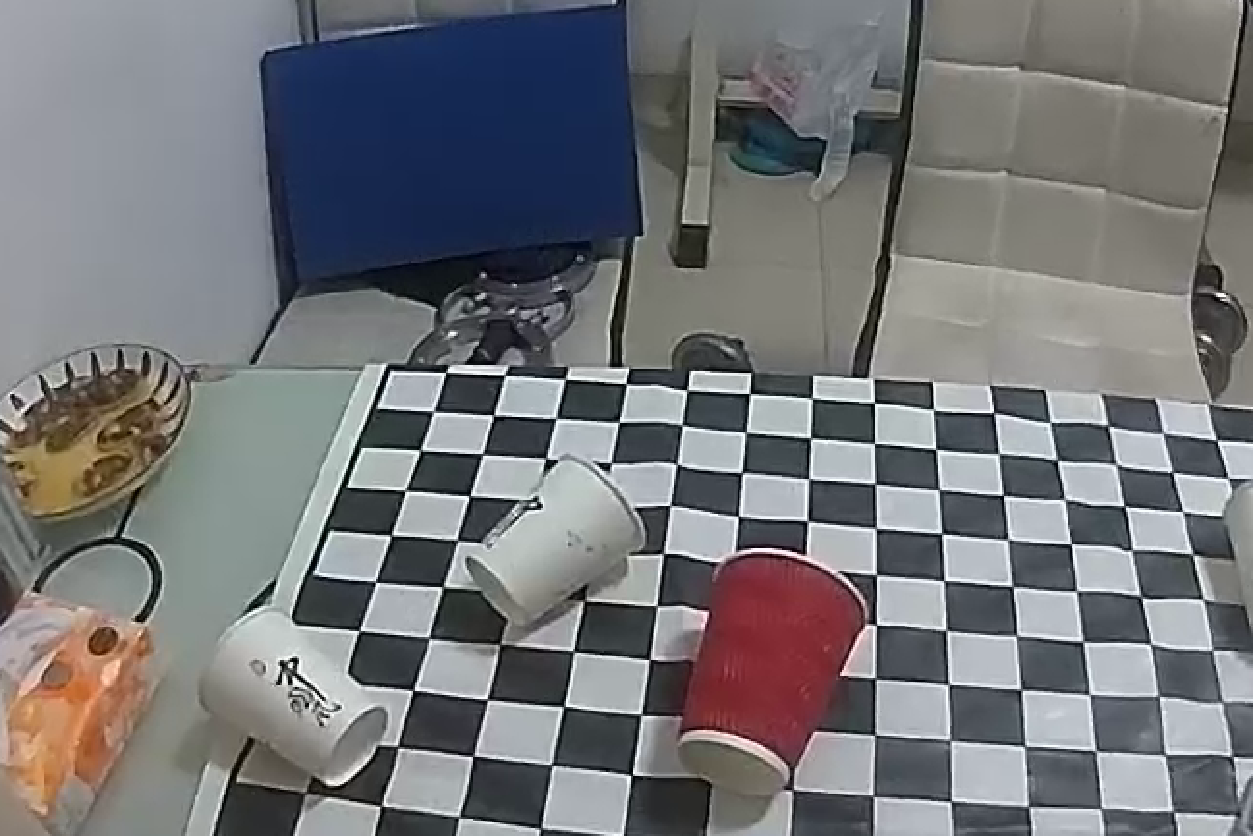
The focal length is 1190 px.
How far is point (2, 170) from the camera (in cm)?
80.5
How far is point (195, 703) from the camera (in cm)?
67.4
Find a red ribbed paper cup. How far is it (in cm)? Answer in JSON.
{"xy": [782, 624], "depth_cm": 61.7}
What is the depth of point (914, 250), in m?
1.415
